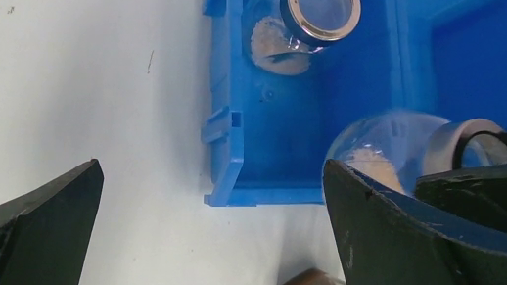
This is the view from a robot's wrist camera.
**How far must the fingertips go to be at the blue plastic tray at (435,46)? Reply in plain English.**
17 inches.

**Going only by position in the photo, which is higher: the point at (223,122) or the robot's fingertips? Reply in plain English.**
In the photo, the point at (223,122) appears higher than the robot's fingertips.

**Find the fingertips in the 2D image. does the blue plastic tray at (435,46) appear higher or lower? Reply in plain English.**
The blue plastic tray at (435,46) is higher in the 2D image.

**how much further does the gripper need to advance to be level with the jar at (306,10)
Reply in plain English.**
8 inches in the pointing direction.

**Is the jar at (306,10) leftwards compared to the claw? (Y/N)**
N

